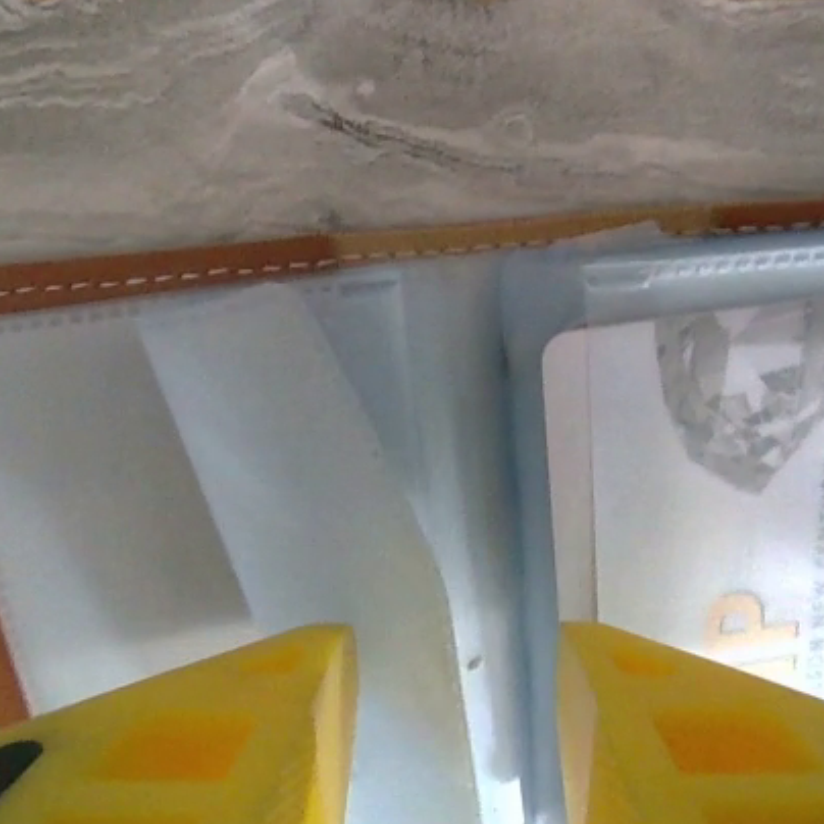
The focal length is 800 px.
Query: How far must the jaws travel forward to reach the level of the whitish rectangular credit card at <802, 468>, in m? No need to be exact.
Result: 0.01 metres.
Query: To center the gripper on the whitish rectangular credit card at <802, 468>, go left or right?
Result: Right.
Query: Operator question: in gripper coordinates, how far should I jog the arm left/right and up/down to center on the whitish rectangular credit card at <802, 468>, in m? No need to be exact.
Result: Right by 0.04 metres / up by 0.02 metres.
